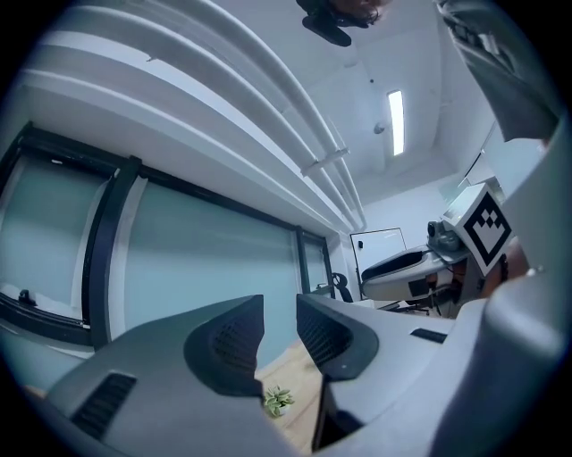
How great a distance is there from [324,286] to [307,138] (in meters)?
2.297

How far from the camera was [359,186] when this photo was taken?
296.2cm

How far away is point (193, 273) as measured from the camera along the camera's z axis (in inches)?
27.36

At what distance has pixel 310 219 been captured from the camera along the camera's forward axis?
1507 mm

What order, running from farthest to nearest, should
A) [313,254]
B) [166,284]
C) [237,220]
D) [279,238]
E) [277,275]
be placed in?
[313,254] > [279,238] > [277,275] > [237,220] > [166,284]

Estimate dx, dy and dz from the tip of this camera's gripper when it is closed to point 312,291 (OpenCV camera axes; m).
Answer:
(0.395, 0.763, 1.536)

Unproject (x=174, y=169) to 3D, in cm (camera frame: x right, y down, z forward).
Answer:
(-61.7, -35.0, 61.4)

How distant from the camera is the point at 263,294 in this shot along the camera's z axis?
1060 millimetres

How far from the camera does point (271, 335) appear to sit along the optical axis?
0.973 m

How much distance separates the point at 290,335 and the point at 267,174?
1529 millimetres

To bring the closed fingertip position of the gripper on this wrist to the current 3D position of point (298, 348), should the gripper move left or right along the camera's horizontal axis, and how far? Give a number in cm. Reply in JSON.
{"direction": "right", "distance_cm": 8.6}

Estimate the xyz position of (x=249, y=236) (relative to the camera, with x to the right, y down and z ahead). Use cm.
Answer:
(-27.5, 6.5, 113.6)

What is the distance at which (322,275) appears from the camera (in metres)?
2.018

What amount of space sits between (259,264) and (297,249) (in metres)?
0.622

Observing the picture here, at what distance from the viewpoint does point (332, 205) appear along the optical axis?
1848 millimetres

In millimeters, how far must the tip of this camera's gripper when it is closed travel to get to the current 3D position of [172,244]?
830

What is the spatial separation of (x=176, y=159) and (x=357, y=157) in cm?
283.6

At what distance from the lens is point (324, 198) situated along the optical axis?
1638 millimetres

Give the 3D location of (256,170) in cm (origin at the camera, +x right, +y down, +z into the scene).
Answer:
(-17.7, -42.8, 90.5)

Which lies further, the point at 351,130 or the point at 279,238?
the point at 351,130

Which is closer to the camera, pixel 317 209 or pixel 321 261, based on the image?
pixel 317 209

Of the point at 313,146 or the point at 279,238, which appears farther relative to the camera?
the point at 313,146

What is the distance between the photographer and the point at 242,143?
30.28 inches

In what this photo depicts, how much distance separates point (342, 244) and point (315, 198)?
3.951 feet

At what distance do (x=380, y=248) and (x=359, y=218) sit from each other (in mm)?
711

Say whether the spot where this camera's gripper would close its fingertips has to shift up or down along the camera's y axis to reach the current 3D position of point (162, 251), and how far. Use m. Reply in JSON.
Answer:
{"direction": "down", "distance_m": 0.066}

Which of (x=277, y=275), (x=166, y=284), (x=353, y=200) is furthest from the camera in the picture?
(x=353, y=200)
